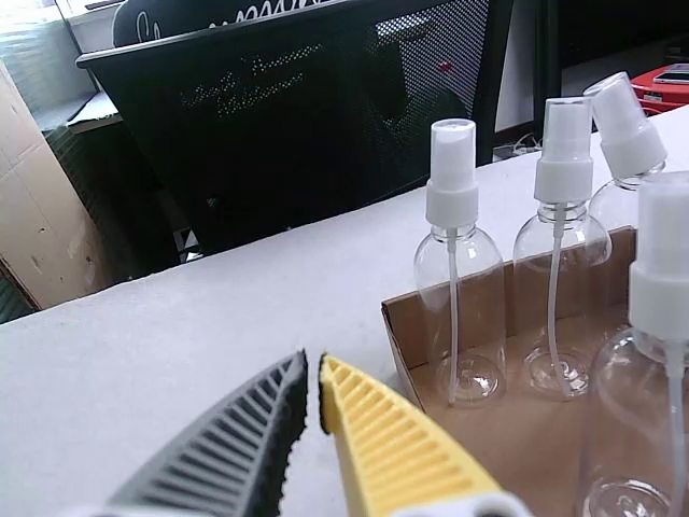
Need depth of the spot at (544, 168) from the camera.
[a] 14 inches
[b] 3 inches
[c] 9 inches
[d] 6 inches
[c] 9 inches
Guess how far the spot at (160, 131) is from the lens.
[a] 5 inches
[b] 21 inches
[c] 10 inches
[b] 21 inches
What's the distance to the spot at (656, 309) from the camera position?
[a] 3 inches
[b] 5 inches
[b] 5 inches
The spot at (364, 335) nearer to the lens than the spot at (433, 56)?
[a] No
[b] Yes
[b] Yes
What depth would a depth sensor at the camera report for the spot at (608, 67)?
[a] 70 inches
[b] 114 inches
[a] 70 inches
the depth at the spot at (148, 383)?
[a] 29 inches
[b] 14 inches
[b] 14 inches
